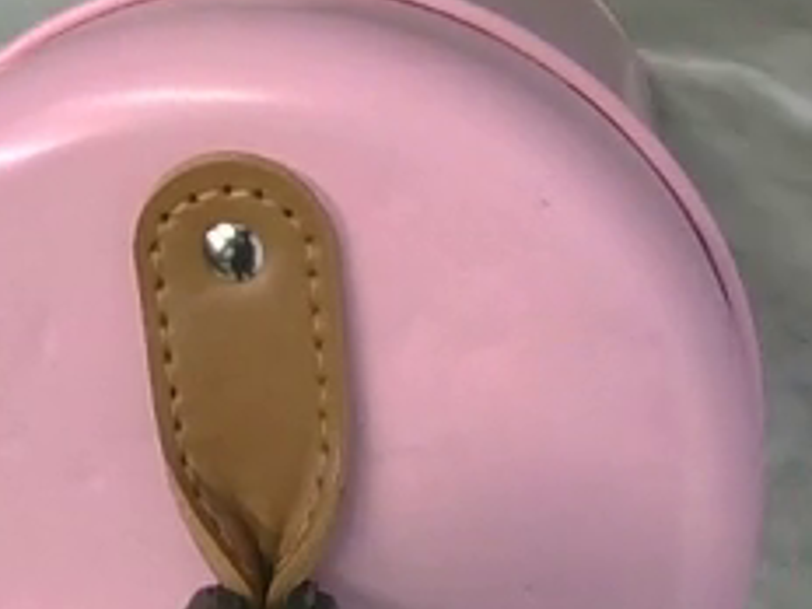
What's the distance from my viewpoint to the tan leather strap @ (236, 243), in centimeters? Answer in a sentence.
From the viewpoint of this photo, the tan leather strap @ (236, 243) is 12.7cm away.
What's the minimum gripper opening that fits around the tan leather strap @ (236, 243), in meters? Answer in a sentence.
The tan leather strap @ (236, 243) has a width of 0.019m.
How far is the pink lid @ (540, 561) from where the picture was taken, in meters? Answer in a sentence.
The depth of the pink lid @ (540, 561) is 0.142m.
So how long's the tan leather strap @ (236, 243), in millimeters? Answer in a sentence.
The true length of the tan leather strap @ (236, 243), not its pixel size, is 45mm.
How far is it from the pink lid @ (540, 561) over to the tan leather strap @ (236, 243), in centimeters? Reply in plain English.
Straight-line distance, the pink lid @ (540, 561) to the tan leather strap @ (236, 243): 4.6cm.
